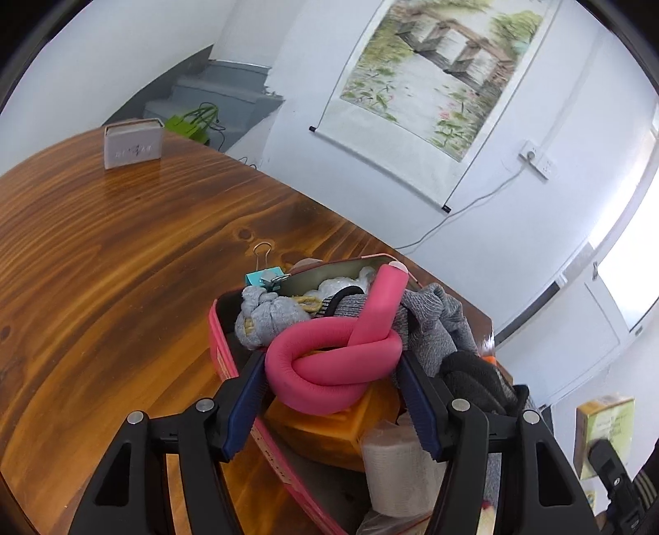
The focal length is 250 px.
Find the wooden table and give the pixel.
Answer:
(103,268)

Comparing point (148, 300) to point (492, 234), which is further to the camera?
point (492, 234)

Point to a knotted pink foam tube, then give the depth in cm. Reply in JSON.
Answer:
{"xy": [338, 353], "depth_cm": 10.1}

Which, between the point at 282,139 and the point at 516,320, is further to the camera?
the point at 282,139

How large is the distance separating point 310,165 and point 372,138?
1.211ft

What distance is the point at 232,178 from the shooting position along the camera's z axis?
1.125ft

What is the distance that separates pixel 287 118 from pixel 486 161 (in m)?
1.027

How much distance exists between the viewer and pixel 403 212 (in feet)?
3.706

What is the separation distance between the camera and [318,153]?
3.851 ft

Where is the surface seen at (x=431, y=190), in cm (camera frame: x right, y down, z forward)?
(43.9, -44.4, 101.2)

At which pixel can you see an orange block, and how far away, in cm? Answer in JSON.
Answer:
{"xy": [329, 428], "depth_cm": 9.9}

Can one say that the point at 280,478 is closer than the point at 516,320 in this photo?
Yes

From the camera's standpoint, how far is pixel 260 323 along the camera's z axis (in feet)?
0.429

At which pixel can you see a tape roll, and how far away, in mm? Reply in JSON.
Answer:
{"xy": [395, 473], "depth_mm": 78}

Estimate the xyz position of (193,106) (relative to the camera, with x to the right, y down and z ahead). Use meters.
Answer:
(-0.881, -1.160, 1.112)

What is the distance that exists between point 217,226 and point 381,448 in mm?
267

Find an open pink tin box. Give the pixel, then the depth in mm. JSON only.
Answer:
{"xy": [220, 350], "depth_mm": 124}

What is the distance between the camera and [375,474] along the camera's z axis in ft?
0.268

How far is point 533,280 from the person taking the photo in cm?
94.6

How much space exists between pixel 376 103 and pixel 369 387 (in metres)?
1.208

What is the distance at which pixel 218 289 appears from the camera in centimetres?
20.8

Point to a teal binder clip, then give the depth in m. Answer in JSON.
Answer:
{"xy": [265, 273], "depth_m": 0.158}

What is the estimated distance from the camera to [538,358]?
40.65 inches
